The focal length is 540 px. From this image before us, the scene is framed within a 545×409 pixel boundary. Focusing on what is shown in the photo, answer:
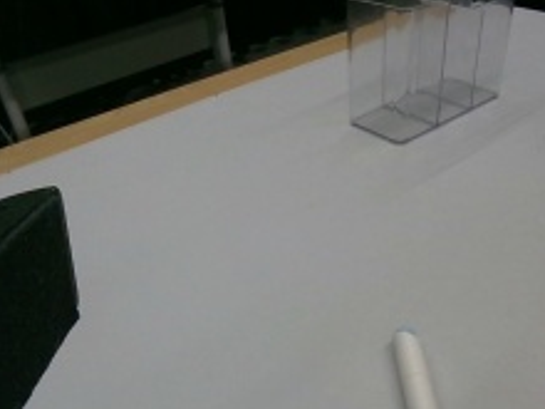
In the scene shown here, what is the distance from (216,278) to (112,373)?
0.08m

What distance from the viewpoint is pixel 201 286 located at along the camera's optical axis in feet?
1.00

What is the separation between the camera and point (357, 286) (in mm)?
291

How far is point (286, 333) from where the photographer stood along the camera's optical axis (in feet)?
0.88

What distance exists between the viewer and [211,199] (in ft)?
1.25

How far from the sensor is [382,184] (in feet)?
1.22

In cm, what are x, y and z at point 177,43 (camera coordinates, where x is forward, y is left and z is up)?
(197.7, 34.3, 57.9)

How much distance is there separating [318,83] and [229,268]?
282 millimetres

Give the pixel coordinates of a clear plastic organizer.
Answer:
[429, 48]

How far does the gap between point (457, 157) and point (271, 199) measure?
0.14 metres

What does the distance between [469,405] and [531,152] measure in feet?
0.75

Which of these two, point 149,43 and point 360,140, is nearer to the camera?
point 360,140

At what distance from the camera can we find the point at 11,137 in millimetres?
1819

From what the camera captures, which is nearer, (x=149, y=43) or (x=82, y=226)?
(x=82, y=226)

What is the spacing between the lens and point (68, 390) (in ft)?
0.83

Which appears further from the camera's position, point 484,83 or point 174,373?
point 484,83

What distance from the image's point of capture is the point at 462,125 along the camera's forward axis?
43.4cm

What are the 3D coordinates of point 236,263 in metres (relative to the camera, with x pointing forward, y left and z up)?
(0.319, 0.021, -0.036)
